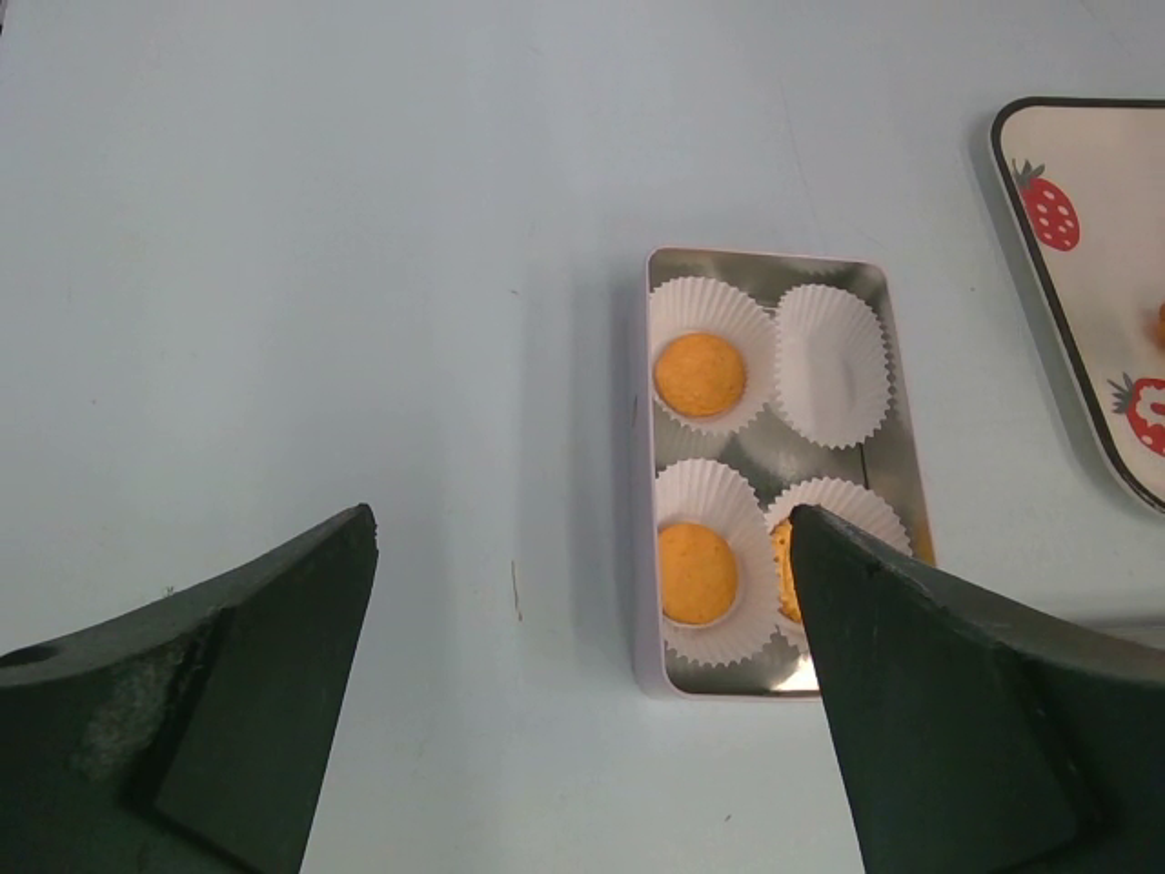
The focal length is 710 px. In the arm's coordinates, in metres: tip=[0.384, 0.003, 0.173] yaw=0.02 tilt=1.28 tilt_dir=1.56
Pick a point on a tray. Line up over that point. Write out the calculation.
Tray: pixel (883, 465)
Spot straight below the gripper: (544, 634)
Offset right in the image ≈ 0.147 m
Offset up in the image ≈ 0.070 m
Image right, in the arm's axes = (cos(yaw), sin(yaw)) = (cos(0.02), sin(0.02)) = (1.000, 0.020)
Image up, in the arm's axes = (-sin(yaw), cos(yaw)) = (-0.020, 1.000)
Move = offset right × image right + offset up × image up = 0.147 × (1.000, 0.020) + 0.070 × (-0.020, 1.000) = (0.146, 0.073) m
New position = tip + move = (0.384, 0.003) + (0.146, 0.073) = (0.530, 0.076) m
Length of the move = √(0.146² + 0.073²) = 0.163 m
Lined up before the move (within 0.02 m)? 0.163 ≥ 0.02, so no
